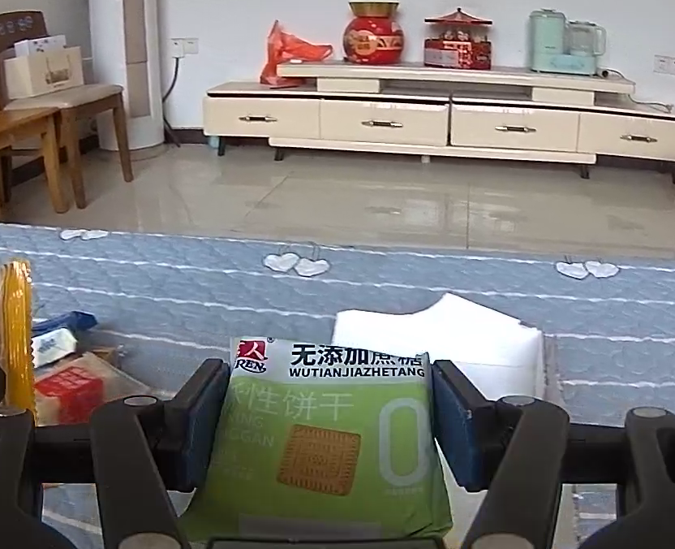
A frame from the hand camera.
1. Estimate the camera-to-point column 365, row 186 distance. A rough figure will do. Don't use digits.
two hundred forty-one centimetres
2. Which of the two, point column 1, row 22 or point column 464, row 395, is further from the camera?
point column 1, row 22
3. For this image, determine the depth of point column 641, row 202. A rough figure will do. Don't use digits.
two hundred eighteen centimetres
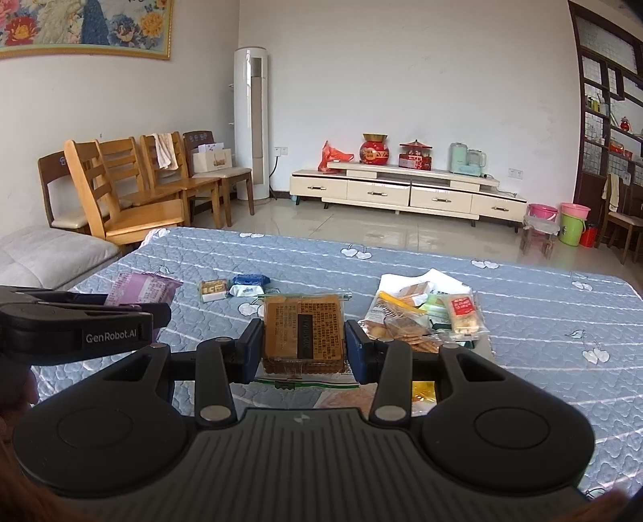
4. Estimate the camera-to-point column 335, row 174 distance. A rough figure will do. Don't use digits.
two hundred sixty-nine centimetres
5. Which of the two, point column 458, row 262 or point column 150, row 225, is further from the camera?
point column 150, row 225
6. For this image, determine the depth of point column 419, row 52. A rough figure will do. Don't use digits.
two hundred nine centimetres
